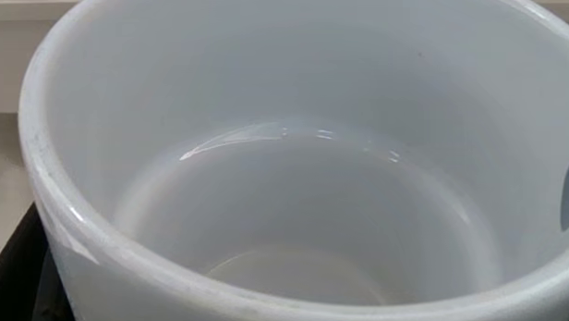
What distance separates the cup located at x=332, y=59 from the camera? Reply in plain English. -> The cup located at x=332, y=59 sits about 0.129 meters away.
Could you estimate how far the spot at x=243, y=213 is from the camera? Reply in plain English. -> I'd say 0.135 meters.
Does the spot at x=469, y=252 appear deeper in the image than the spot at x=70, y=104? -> yes
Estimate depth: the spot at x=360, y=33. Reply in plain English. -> It's about 0.126 meters away.
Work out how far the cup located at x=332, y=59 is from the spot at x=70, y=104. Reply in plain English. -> They're about 0.058 meters apart.
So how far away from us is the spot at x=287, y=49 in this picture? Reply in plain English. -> About 0.128 meters.
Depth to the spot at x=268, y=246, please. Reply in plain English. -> It's about 0.137 meters away.
